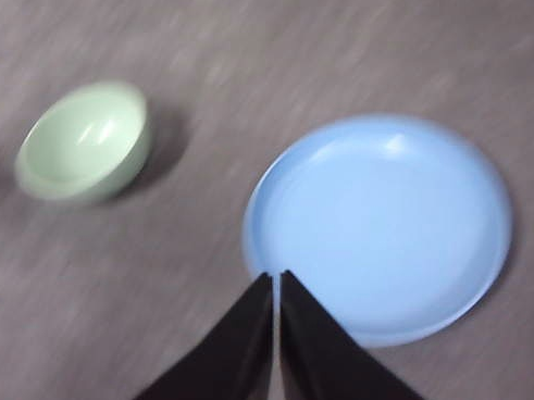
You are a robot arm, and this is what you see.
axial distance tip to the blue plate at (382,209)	27cm.
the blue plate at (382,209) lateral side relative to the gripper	Right.
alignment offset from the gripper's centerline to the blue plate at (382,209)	9cm to the right and 11cm down.
